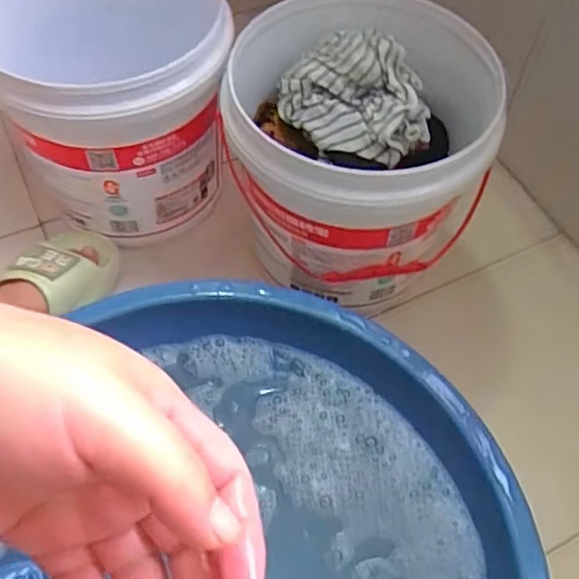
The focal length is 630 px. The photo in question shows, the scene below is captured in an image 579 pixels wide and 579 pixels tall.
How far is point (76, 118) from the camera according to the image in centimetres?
59.7

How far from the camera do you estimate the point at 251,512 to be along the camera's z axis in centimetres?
19.6

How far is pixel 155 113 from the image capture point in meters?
0.603

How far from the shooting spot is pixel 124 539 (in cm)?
21.2

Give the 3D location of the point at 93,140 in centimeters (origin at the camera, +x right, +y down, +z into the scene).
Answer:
(-19.6, -14.9, 62.7)

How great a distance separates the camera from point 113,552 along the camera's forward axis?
21.1 cm

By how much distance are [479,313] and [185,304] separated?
36.2cm

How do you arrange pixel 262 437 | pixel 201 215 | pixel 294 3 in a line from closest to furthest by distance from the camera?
pixel 262 437 < pixel 294 3 < pixel 201 215

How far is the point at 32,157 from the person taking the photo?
69.8 centimetres

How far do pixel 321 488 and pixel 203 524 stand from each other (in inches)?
14.89

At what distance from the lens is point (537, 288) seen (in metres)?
0.768

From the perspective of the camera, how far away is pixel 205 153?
0.717 meters

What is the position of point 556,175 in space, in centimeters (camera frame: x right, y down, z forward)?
(34.9, -14.9, 82.2)

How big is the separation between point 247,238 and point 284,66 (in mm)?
254

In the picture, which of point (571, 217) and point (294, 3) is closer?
point (294, 3)

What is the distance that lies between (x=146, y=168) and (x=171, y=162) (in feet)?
0.091

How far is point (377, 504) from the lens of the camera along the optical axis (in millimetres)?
520

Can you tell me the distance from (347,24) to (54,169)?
35.0 cm

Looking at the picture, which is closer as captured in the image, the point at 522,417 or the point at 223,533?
the point at 223,533

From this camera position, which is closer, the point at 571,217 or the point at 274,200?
the point at 274,200

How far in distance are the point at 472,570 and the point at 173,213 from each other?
0.502 meters

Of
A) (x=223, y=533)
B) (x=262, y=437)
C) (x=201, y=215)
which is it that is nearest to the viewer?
(x=223, y=533)

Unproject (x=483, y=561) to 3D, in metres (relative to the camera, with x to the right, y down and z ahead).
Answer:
(0.152, 0.213, 0.493)
